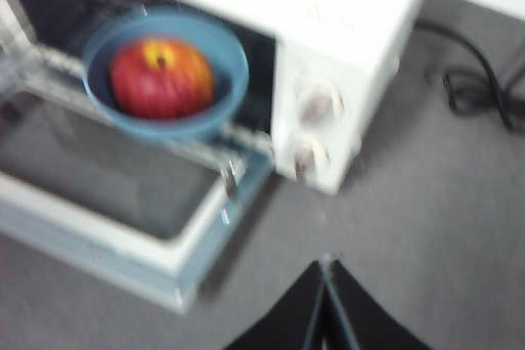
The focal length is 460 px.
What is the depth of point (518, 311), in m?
0.444
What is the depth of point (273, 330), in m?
0.089
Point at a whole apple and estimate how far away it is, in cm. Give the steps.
Position in the image: (163, 78)
Endpoints: (110, 78), (214, 78)
Size in the image = 214 - 110 = 104 px
Real size: about 7.4 cm
Distance = focal length * real size / size in the image = 460 * 7.4 / 104 = 32.7 cm
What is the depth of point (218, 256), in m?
0.432
